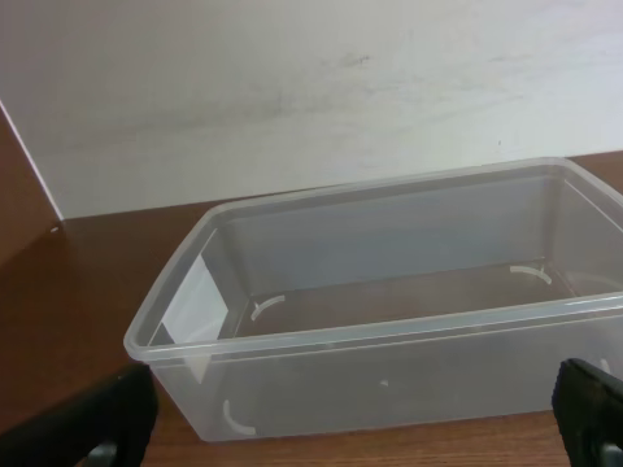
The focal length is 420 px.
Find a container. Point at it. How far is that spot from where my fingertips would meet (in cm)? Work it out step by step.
Where the fingertips would meet: pixel (355, 383), depth ≈ 9.5 cm
Container: pixel (387, 304), depth ≈ 38.1 cm
Ahead = object depth − fingertip depth = 38.1 − 9.5 = 28.6 cm
Right of the fingertips ≈ 2.6 cm
Down from the fingertips ≈ 2.9 cm
Distance = √(ahead² + right² + down²) = √(28.6² + 2.6² + 2.9²) = 28.9 cm
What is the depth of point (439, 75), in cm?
55.6
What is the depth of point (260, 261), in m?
0.40
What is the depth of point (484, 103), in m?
0.57
